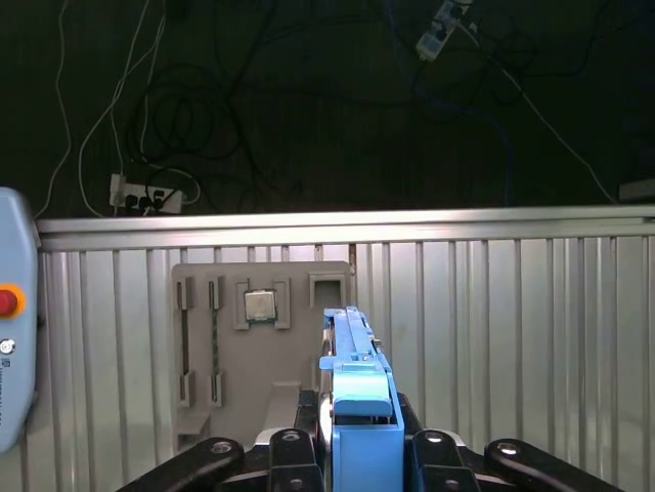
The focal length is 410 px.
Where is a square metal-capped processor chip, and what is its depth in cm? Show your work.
Pixel: (260, 301)
Endpoints: (260, 290), (260, 322)
Size in pixels = 322 - 290 = 32 px
Real size ≈ 3.6 cm
Distance = focal length × real size / size in pixels = 410 × 3.6 / 32 = 46.1 cm
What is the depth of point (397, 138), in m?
1.32
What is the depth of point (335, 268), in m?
0.47
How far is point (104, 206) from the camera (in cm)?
130.5
